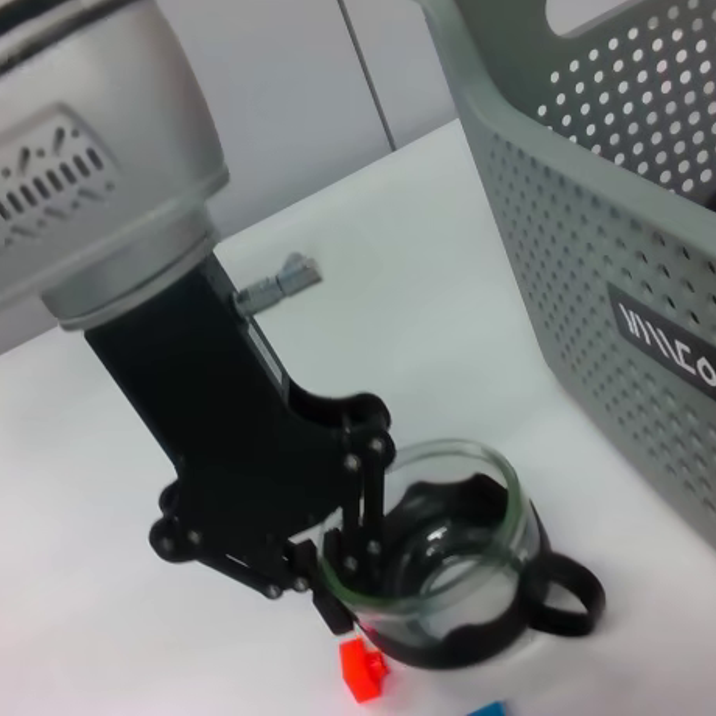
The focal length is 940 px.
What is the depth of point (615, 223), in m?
0.27
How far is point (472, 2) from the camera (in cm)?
38.7
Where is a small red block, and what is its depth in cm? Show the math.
Pixel: (361, 668)
Edge pixels: (342, 678), (384, 657)
Size in the image = sqrt((384 - 342)**2 + (678 - 657)**2) = 47 px
Physical size ~ 1.7 cm
Distance = focal length * physical size / size in the image = 940 * 1.7 / 47 = 34.0 cm
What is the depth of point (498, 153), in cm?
34.0
